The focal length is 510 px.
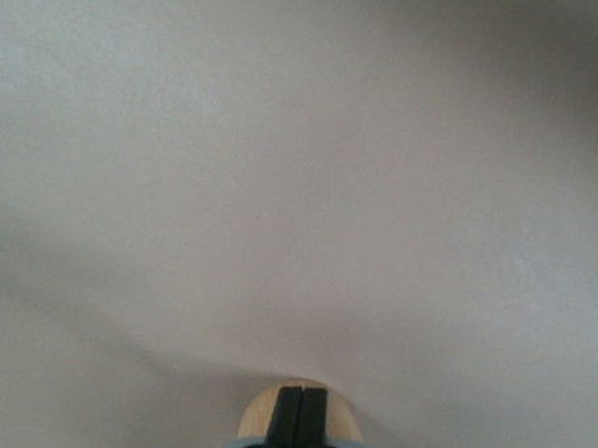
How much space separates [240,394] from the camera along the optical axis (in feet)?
1.13

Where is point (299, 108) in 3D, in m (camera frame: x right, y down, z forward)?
(0.000, -0.075, 0.333)

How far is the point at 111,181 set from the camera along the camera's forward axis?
0.33 m

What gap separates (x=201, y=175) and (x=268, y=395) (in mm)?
148

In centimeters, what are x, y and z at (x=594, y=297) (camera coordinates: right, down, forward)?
(21.3, 5.3, 35.1)

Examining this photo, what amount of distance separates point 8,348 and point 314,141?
235 mm

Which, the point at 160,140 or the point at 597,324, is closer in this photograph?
the point at 160,140

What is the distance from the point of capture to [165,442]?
1.125ft

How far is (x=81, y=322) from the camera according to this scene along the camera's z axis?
1.100 ft

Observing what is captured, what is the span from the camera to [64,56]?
0.32 m

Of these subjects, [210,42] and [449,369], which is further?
[449,369]

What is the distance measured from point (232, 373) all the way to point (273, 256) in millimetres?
83

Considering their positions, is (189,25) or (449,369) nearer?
(189,25)

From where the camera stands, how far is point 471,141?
339 mm

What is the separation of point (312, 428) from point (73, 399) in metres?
0.26

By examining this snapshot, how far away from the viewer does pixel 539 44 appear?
13.26 inches

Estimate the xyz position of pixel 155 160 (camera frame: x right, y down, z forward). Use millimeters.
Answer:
(-90, -40, 331)

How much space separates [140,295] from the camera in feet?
1.10

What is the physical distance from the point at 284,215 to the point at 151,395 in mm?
148

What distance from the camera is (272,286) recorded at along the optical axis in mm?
340

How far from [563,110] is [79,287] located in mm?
343
